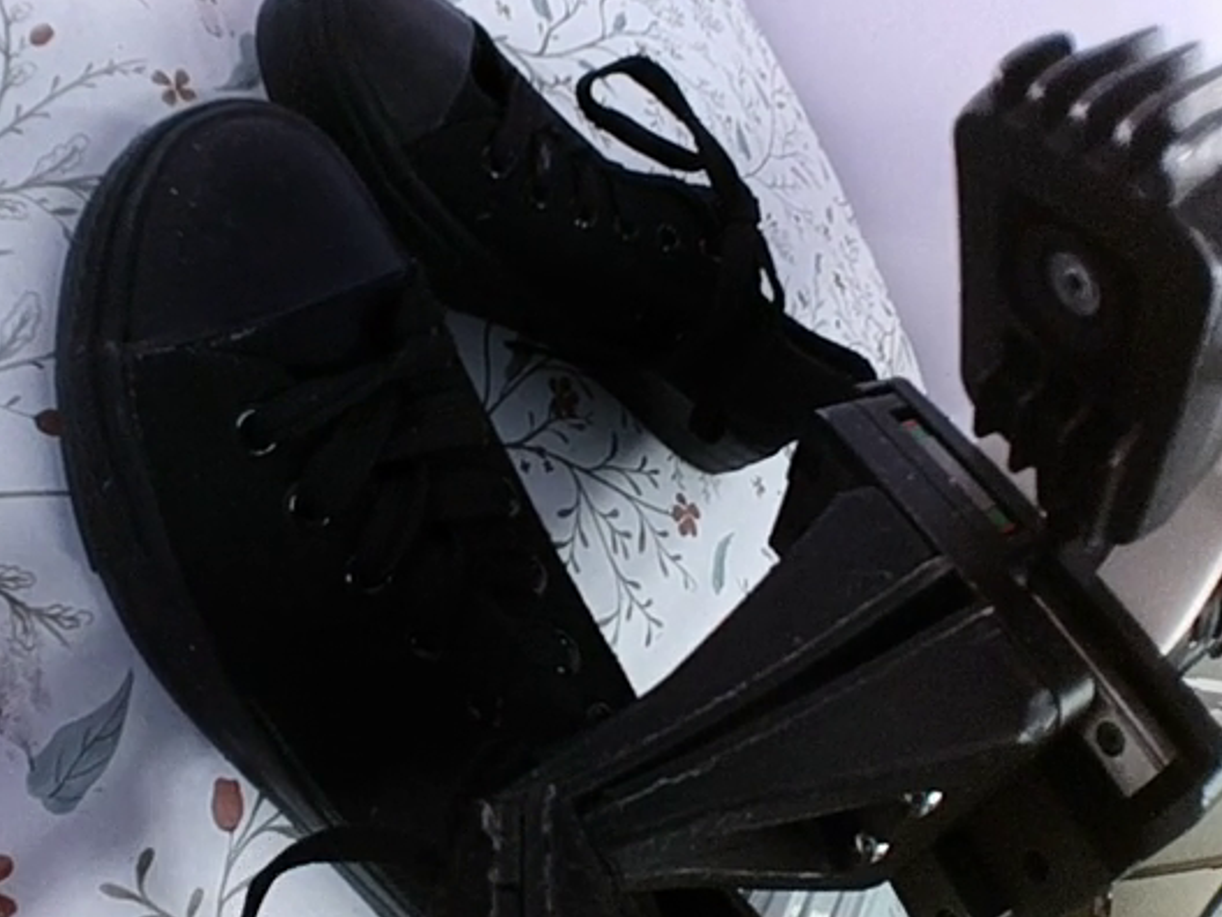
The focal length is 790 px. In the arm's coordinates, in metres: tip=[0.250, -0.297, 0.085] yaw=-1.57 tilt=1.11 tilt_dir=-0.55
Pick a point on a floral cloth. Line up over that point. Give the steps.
Floral cloth: pixel (15, 823)
Where the gripper would land: (297, 803)
Offset right in the picture ≈ -0.048 m
Offset up in the picture ≈ -0.010 m
Picture right, in the arm's axes = (cos(yaw), sin(yaw)) = (cos(-1.57), sin(-1.57)) = (0.001, -1.000)
Picture up, in the arm's axes = (-sin(yaw), cos(yaw)) = (1.000, 0.001)
Move = offset right × picture right + offset up × picture up = -0.048 × (0.001, -1.000) + (-0.010) × (1.000, 0.001) = (-0.010, 0.048) m
Goal = tip + move = (0.250, -0.297) + (-0.010, 0.048) = (0.240, -0.249) m
Distance to move = √((-0.010)² + 0.048²) = 0.049 m
Lined up to begin with (within 0.02 m)? 0.049 ≥ 0.02, so no
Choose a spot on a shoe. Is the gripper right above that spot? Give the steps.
Shoe: pixel (623, 267)
Where the gripper would land: (297, 803)
Offset right in the picture ≈ 0.077 m
Offset up in the picture ≈ 0.144 m
Picture right, in the arm's axes = (cos(yaw), sin(yaw)) = (cos(-1.57), sin(-1.57)) = (0.001, -1.000)
Picture up, in the arm's axes = (-sin(yaw), cos(yaw)) = (1.000, 0.001)
Move = offset right × picture right + offset up × picture up = 0.077 × (0.001, -1.000) + 0.144 × (1.000, 0.001) = (0.144, -0.077) m
Goal = tip + move = (0.250, -0.297) + (0.144, -0.077) = (0.394, -0.374) m
Distance to move = √(0.144² + (-0.077)²) = 0.163 m
Lined up (within 0.02 m)? 0.163 ≥ 0.02, so no
